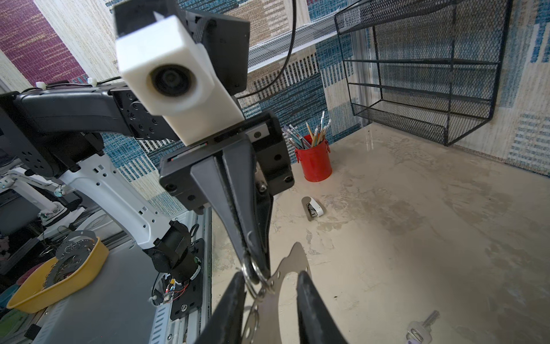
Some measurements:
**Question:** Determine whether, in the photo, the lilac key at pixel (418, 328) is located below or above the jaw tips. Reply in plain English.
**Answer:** The lilac key at pixel (418, 328) appears below the jaw tips in the photo.

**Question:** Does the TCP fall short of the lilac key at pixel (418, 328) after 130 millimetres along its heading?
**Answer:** No.

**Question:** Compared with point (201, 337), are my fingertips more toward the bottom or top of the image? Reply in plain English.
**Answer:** The fingertips are nearer the top of the image than point (201, 337).

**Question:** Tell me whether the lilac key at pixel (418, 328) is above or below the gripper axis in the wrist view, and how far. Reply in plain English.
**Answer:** Aligning the fingers with the lilac key at pixel (418, 328), as seen in the wrist camera, takes a vertical move of 226 millimetres down.

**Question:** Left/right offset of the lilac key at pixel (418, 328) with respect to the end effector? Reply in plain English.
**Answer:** Lining my fingers up with the lilac key at pixel (418, 328) takes a sideways move of 210 millimetres to the right.

